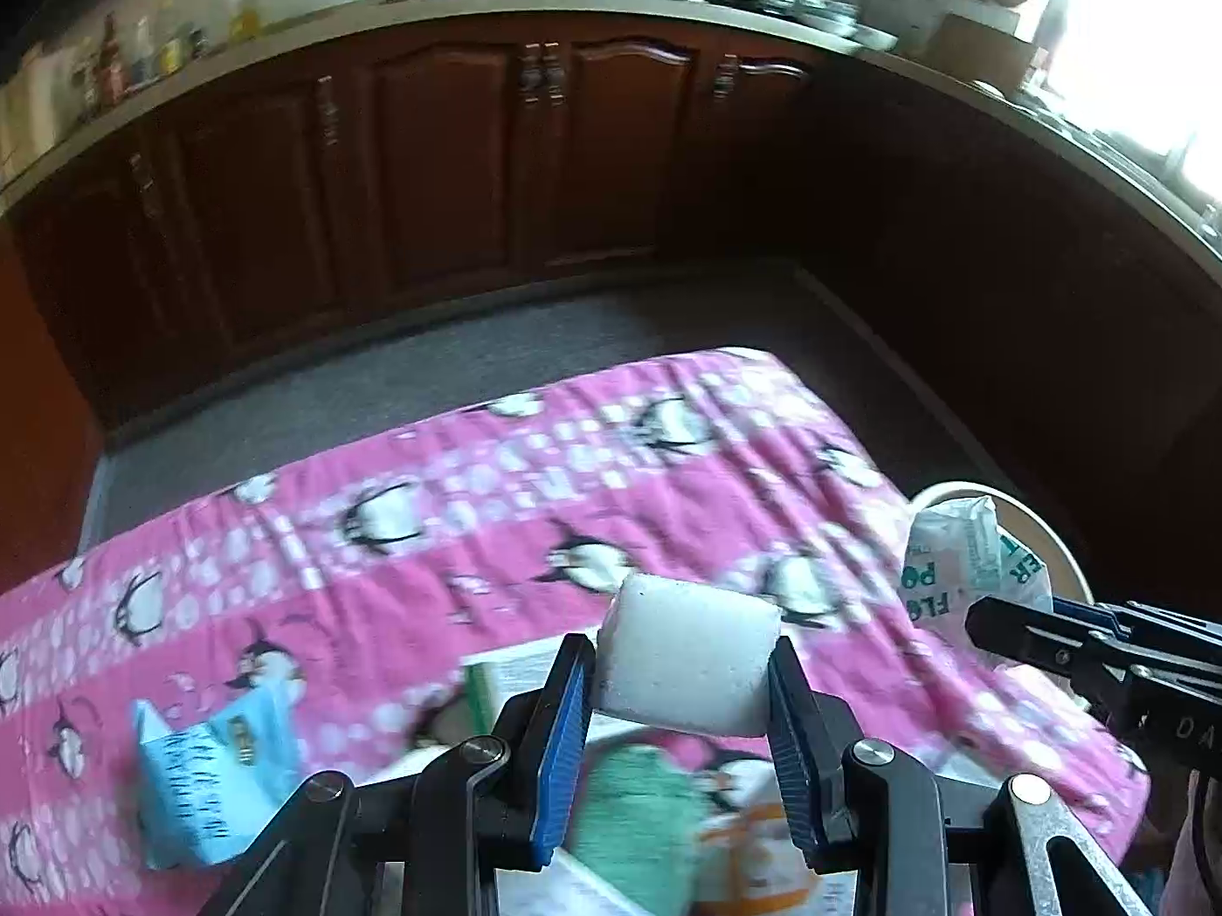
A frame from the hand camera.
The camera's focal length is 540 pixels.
> I'd like to know the width of the white block near 680,652. (Unit: centimetres) Leave out the unit.
3.6
